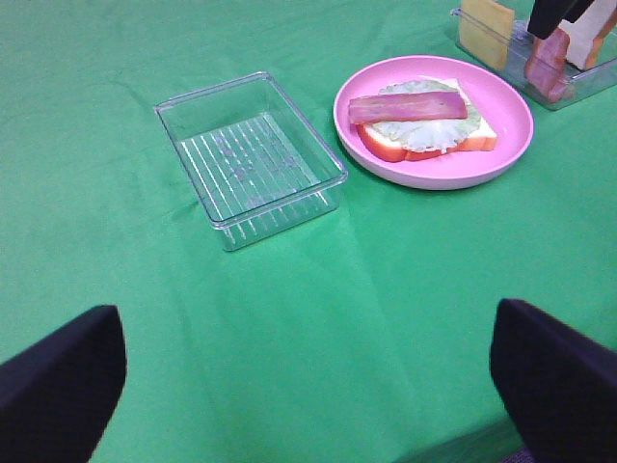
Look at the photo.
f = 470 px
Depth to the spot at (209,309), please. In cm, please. 40.2cm
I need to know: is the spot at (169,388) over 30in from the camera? no
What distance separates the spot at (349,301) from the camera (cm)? 40.3cm
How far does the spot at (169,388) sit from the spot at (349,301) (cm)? 15.7cm
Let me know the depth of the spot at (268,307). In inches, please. 15.8in
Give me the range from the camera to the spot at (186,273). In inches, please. 16.8in
